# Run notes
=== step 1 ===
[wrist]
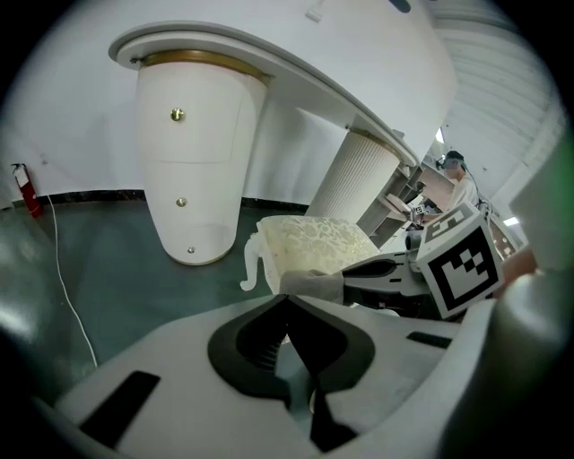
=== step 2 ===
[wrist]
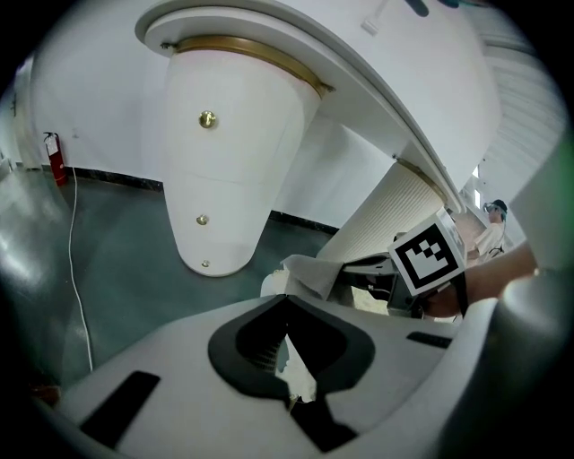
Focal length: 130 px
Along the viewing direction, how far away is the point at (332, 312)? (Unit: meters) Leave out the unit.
0.077
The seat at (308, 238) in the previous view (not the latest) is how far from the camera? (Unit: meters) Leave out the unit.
0.298
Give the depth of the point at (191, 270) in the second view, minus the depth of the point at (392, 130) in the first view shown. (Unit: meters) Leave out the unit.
0.231
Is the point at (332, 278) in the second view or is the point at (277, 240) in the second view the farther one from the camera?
point at (277, 240) in the second view
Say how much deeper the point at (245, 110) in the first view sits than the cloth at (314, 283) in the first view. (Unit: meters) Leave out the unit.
0.094
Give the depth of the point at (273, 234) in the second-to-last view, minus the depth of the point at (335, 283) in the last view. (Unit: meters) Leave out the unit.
0.057
